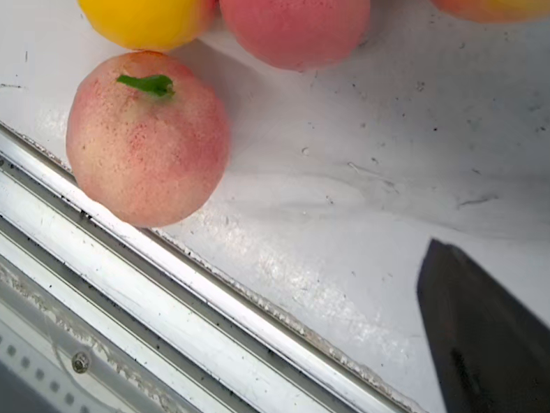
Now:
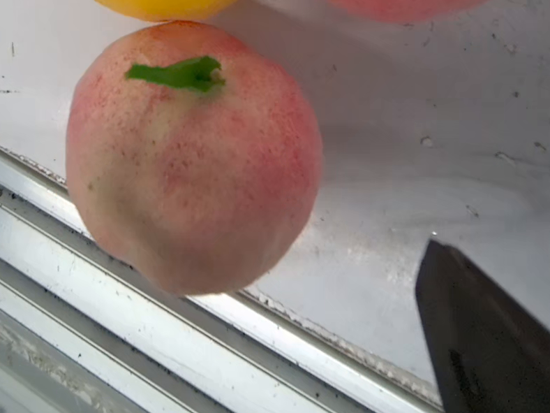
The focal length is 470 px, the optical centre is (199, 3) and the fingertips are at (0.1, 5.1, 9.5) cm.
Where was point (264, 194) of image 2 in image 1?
[188, 160]
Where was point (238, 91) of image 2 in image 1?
[181, 99]
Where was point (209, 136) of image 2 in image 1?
[159, 123]
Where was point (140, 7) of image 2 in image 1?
[125, 40]
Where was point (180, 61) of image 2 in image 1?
[148, 76]
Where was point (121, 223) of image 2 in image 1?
[100, 171]
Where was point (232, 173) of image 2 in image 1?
[170, 145]
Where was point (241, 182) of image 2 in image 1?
[175, 151]
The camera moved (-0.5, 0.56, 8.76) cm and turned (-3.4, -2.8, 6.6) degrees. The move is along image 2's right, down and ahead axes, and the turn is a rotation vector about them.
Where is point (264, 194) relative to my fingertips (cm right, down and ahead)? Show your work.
In image 1: (188, 160)
Lens distortion: small
Corrected for the turn = (188, 160) rotated by (3.4, 2.8, -6.6) degrees = (227, 129)
Shift in y = 129 − 194 = -65 px
Pixels from centre = 129 − 3 = 126 px
Depth = (focal length × move down − pixels from centre × move ahead) / shift = (470 × 0.56 − 126 × 8.76) / (-65) = (263.2 − 1103.76) / (-65) = -840.56 / (-65) = 12.9 cm
Right of the camera ≈ 1.8 cm
Down from the camera ≈ 4.9 cm
Offset = (right, down, depth) − fingertips = (1.8, 4.9, 12.9) − (0.1, 5.1, 9.5) = (1.7, -0.2, 3.4) cm
If I closed now, would that point be between the fingertips? no
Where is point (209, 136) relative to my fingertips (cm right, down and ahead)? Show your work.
In image 1: (159, 123)
Lens distortion: small, but non-square pixels can throw off triangulation
Estimated depth ≈ 12.4 cm
Right of the camera ≈ 0.3 cm
Down from the camera ≈ 3.3 cm
Offset = (right, down, depth) − fingertips = (0.3, 3.3, 12.4) − (0.1, 5.1, 9.5) = (0.2, -1.8, 2.9) cm
If I closed now, would that point be between the fingertips? no
